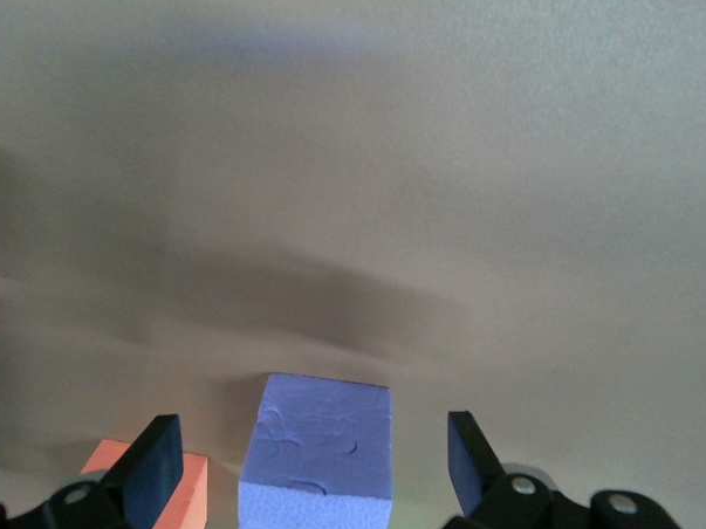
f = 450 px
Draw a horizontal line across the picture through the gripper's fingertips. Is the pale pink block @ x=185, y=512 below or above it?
below

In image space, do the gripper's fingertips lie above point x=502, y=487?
yes

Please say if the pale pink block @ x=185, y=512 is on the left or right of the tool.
left

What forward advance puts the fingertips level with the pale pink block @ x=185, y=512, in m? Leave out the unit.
0.051

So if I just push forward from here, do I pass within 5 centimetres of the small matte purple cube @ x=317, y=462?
yes

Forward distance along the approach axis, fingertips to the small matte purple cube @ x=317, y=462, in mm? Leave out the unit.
8

